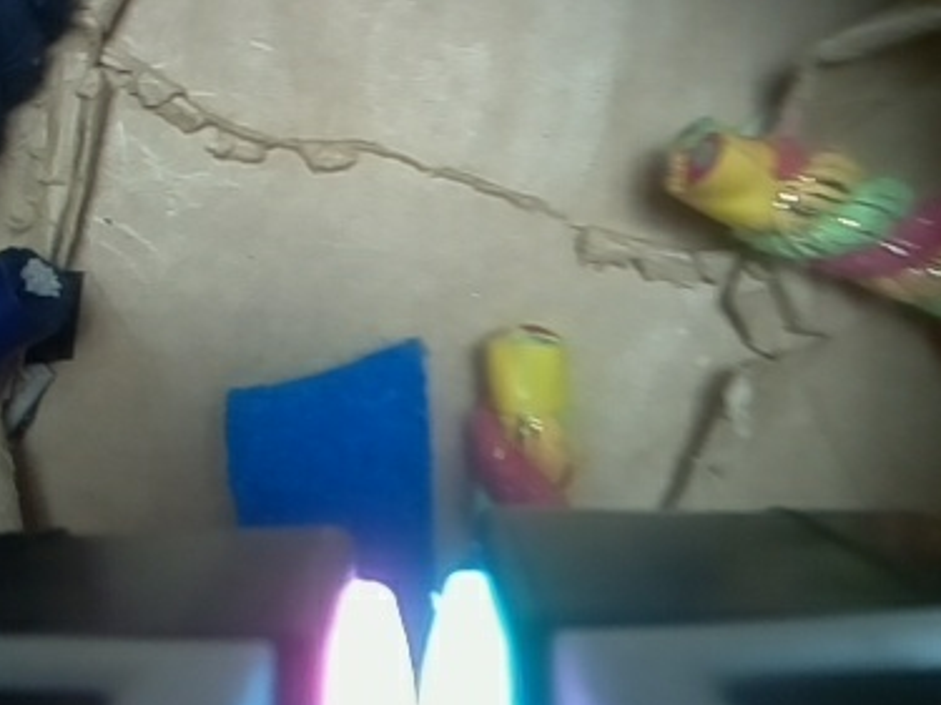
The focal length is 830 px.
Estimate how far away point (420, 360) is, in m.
0.117
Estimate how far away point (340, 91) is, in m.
0.128
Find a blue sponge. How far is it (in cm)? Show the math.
Position in the image: (327, 447)
Opposite edges: (229, 478), (429, 466)
Size in the image = √((429 − 229)² + (478 − 466)²) = 200 px
Physical size ≈ 2.9 cm
Distance = focal length × physical size / size in the image = 830 × 2.9 / 200 = 12.0 cm
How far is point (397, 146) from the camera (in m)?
0.129
